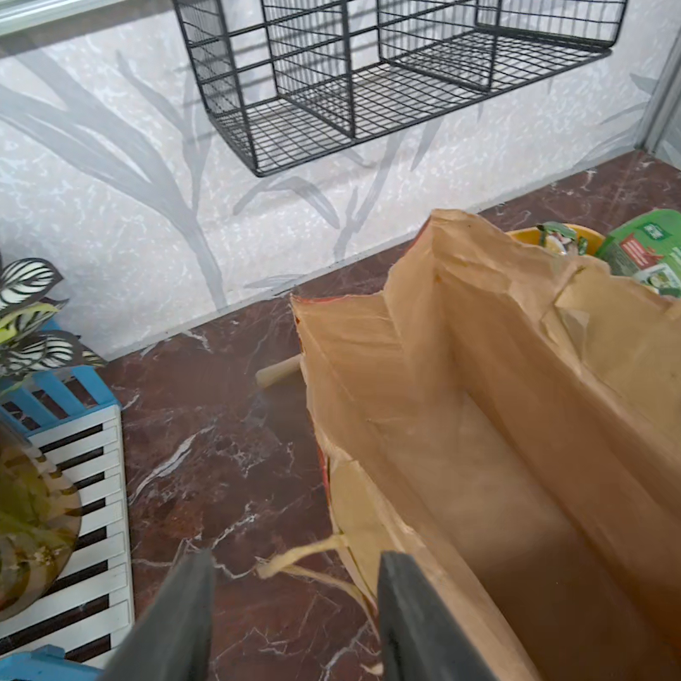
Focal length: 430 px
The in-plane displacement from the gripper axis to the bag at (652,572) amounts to 20.1 centimeters to the right and 13.1 centimeters down.
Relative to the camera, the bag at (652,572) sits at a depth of 23.8 centimeters.
